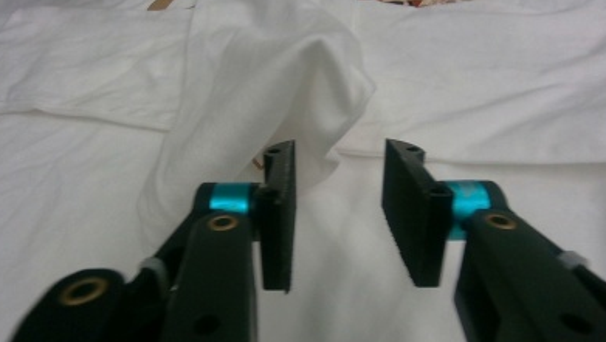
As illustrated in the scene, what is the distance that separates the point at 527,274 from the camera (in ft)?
0.187

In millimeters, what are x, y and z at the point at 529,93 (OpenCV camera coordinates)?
(124, -42, 182)

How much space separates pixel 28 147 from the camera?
179mm

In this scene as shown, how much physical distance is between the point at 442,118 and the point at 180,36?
18.7 cm

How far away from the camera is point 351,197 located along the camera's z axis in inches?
5.96

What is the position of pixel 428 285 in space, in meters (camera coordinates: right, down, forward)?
(0.032, 0.029, 0.084)

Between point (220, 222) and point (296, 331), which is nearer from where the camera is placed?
point (220, 222)

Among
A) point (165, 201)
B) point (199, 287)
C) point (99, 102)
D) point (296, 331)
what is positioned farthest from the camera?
point (99, 102)

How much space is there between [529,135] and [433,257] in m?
0.115

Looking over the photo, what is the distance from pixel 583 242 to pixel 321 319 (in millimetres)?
112

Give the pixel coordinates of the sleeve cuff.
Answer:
(289, 79)

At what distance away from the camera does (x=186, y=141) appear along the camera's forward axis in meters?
0.166

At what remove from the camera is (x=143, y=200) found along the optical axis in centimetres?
15.5

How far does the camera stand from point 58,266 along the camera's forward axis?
13.7 cm

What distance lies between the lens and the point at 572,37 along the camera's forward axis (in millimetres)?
230

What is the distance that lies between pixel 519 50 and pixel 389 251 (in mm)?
171

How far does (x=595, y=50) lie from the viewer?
222 mm

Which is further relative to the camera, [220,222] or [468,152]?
[468,152]
